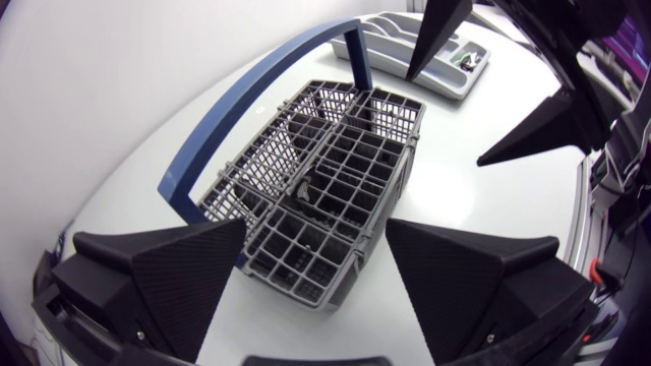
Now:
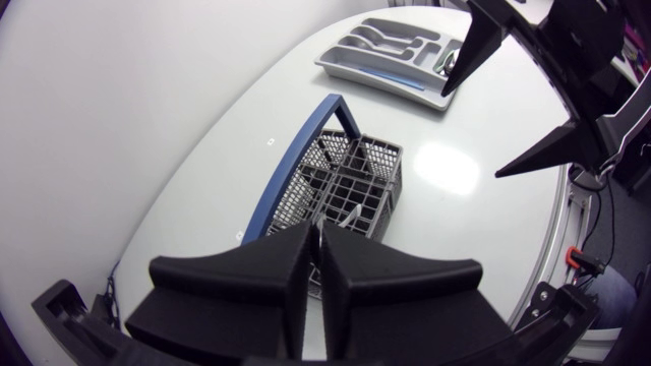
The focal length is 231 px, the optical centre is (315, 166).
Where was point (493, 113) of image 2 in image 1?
[511, 113]
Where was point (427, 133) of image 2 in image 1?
[440, 122]
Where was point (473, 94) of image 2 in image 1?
[490, 93]
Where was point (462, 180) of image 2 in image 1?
[480, 173]
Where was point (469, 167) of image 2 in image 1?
hidden
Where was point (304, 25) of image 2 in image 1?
[318, 13]
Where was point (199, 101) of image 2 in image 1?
[194, 63]
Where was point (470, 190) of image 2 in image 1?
[490, 185]
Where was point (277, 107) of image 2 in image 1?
hidden
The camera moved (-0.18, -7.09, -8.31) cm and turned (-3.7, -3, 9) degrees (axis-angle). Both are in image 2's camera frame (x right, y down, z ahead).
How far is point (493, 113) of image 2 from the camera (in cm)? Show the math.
Match in image 1: (511, 113)
Lens distortion: too large to triangulate
Depth by eye ≈ 38.0 cm
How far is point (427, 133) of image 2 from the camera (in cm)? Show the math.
Match in image 1: (440, 122)
Lens distortion: too large to triangulate
Depth by eye ≈ 41.7 cm
